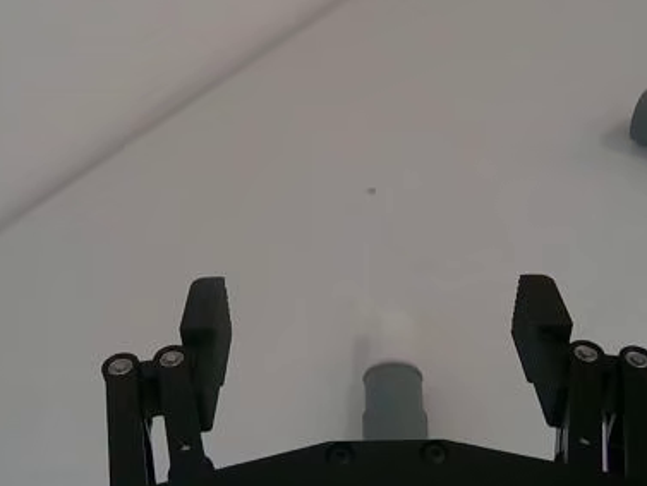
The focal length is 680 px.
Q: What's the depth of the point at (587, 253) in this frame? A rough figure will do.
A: Roughly 13 inches
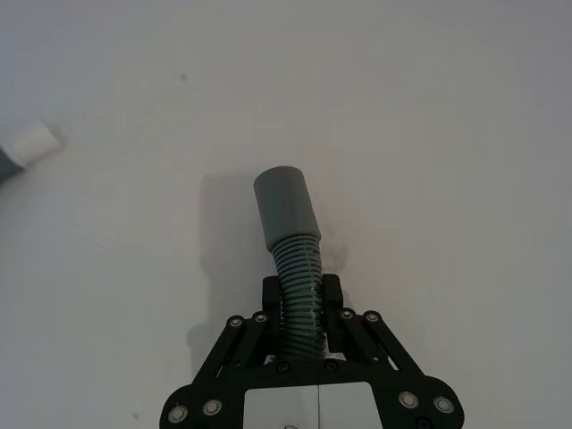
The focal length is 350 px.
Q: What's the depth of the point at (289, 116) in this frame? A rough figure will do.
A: Roughly 9 inches
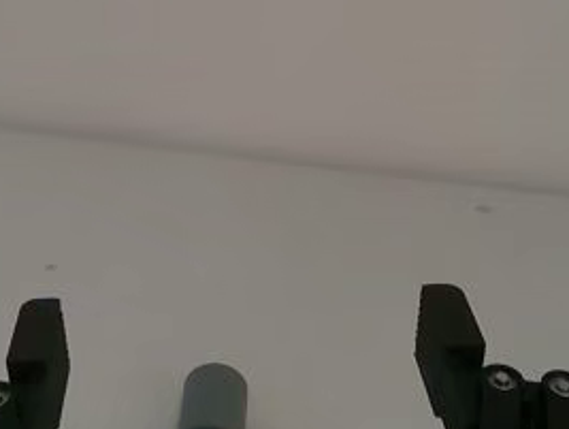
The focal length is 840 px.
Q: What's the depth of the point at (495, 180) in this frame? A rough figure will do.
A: Roughly 23 inches
